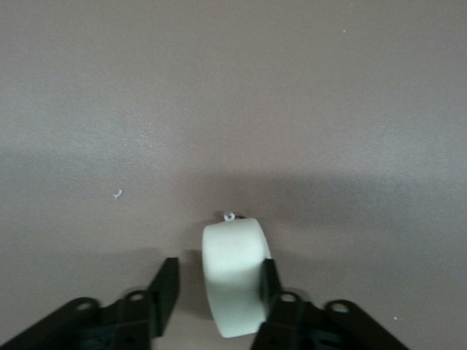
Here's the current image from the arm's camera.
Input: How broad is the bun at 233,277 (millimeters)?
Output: 28 millimeters.
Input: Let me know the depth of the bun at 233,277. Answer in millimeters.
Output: 142 millimeters.
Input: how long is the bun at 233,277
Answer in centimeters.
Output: 6.0 centimeters.
